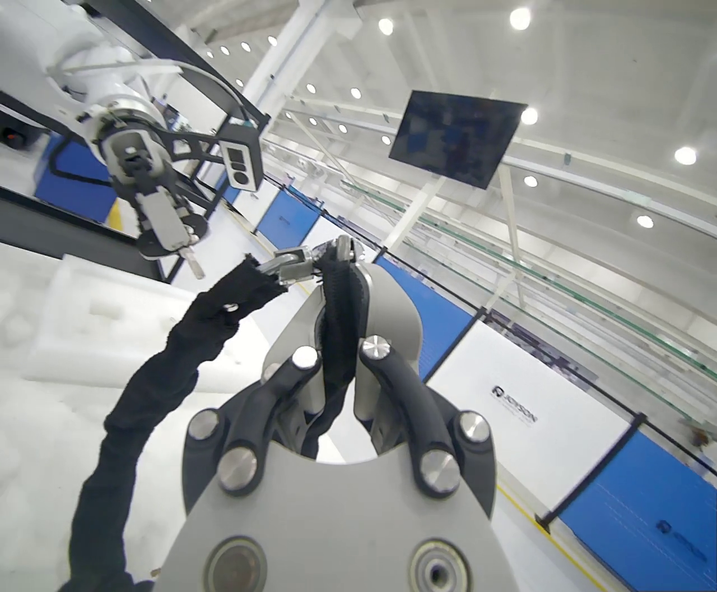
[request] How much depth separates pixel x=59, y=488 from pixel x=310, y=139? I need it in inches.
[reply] 211.5 in
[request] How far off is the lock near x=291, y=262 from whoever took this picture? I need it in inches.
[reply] 5.0 in
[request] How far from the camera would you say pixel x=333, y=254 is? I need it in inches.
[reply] 4.4 in
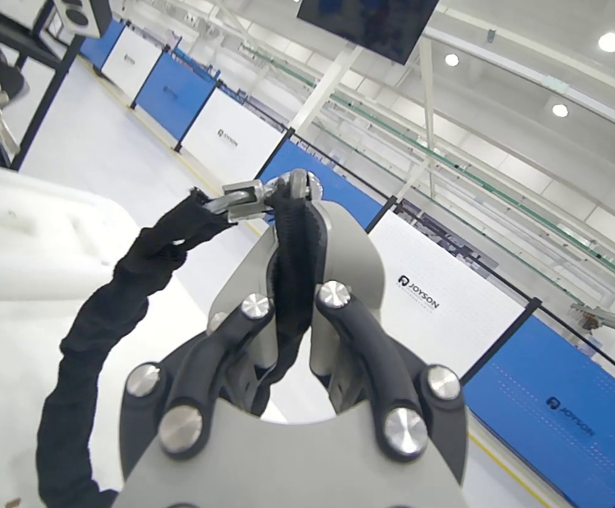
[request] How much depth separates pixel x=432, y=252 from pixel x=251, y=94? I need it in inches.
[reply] 72.7 in
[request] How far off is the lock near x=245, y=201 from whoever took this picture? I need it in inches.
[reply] 5.0 in
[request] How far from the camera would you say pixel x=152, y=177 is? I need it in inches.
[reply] 106.6 in
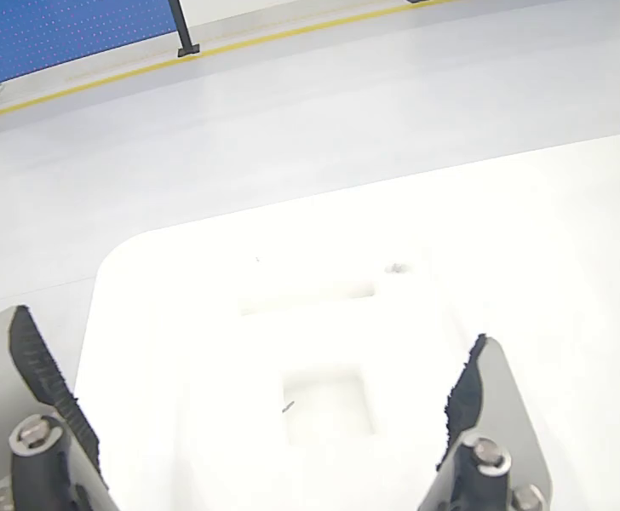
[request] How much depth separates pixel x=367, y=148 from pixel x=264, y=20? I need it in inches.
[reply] 38.3 in
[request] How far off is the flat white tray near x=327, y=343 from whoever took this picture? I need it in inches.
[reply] 9.8 in
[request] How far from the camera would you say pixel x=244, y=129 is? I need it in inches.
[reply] 75.1 in
